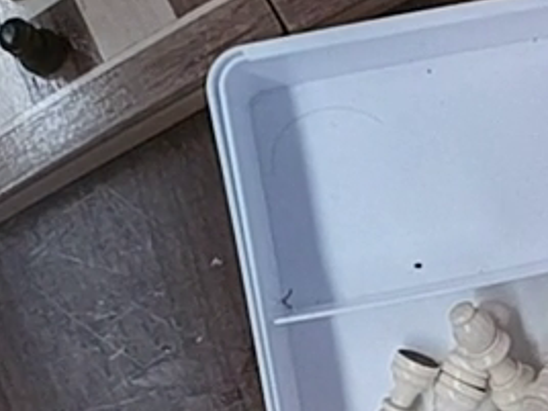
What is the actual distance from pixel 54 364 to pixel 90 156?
0.264 ft

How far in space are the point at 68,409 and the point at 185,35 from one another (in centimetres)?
14.4

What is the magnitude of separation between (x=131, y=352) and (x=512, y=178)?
5.81 inches

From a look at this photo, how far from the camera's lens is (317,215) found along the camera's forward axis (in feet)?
0.774

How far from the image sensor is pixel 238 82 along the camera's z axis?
21.6 centimetres

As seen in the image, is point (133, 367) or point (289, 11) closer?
point (289, 11)

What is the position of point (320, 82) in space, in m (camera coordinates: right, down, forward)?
(0.016, -0.043, 0.239)

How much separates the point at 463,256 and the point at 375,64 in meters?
0.071

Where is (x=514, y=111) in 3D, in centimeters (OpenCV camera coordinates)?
(8.3, -3.2, 23.0)

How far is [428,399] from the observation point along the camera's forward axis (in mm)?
220

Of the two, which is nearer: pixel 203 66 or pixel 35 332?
pixel 203 66

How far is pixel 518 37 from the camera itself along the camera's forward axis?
0.224 metres

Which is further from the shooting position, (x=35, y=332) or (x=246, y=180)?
(x=35, y=332)

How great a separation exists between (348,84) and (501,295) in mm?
89

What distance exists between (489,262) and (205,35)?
0.122m

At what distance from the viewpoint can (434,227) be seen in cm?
23.1

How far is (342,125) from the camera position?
23.7 cm

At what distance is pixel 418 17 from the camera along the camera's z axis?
19.9 centimetres

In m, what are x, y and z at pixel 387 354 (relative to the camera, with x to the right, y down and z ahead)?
(0.038, 0.050, 0.229)

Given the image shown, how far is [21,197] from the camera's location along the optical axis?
239 millimetres

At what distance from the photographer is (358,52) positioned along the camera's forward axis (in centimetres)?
21.5
